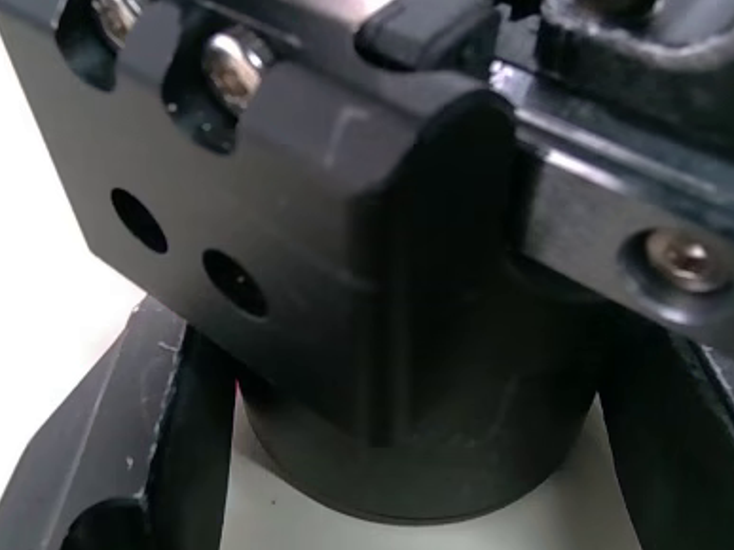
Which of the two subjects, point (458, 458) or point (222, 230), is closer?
point (222, 230)

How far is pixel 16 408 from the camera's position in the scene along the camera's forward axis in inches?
3.91

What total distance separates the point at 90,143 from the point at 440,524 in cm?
6.0

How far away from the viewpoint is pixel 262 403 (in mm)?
76

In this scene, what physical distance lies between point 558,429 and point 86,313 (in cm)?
6.9

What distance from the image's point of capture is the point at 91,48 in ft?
0.169

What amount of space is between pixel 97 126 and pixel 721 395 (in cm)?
5.5

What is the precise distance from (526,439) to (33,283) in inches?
3.06

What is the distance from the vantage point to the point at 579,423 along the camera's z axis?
82mm

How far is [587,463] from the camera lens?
0.094m

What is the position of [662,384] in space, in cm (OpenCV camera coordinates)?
(2.8, 1.0, 7.1)

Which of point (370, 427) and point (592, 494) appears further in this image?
point (592, 494)

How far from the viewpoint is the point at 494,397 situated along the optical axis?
65 mm

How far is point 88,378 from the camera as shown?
0.220 feet

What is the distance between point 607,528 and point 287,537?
0.038 metres

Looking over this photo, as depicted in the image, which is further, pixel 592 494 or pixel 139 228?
pixel 592 494

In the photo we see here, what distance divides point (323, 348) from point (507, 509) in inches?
1.98

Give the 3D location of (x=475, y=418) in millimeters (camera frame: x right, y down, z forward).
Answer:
(10, 13, 67)

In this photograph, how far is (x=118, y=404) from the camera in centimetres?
6.4

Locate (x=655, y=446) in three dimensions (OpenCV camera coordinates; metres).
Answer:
(0.028, 0.017, 0.073)

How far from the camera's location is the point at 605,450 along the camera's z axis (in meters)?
0.096
